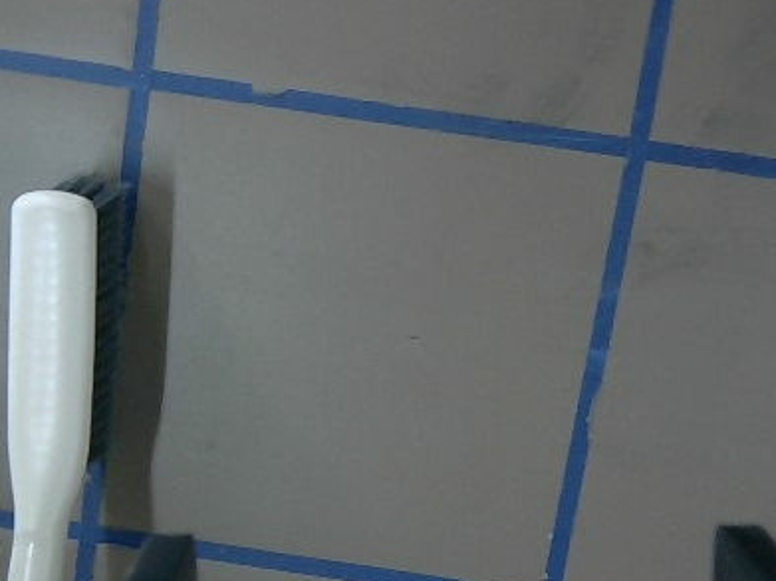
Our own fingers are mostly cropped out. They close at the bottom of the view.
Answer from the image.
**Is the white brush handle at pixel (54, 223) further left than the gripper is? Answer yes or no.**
Yes.

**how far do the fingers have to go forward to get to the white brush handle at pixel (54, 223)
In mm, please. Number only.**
246

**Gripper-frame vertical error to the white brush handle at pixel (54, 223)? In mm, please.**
up by 36

